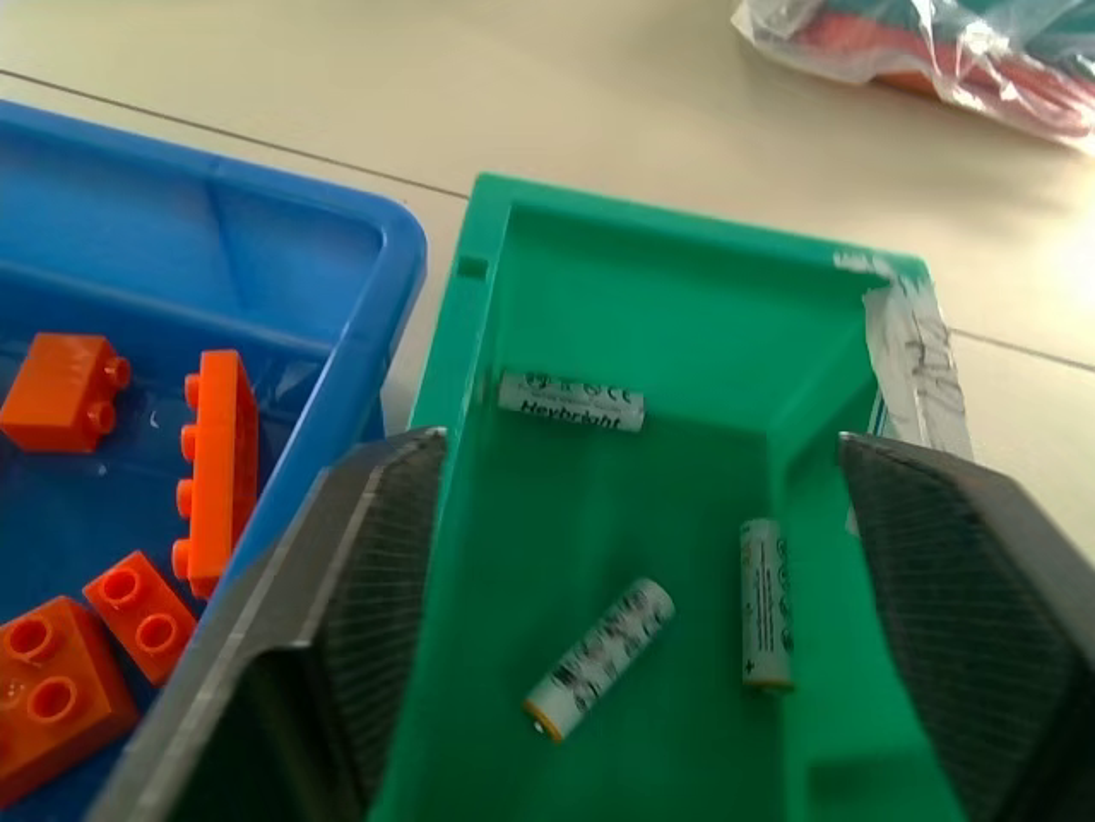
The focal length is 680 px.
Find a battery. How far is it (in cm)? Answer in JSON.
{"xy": [599, 660], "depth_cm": 17.6}
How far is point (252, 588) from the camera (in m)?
0.061
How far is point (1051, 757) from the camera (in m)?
0.060
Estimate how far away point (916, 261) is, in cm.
17.6
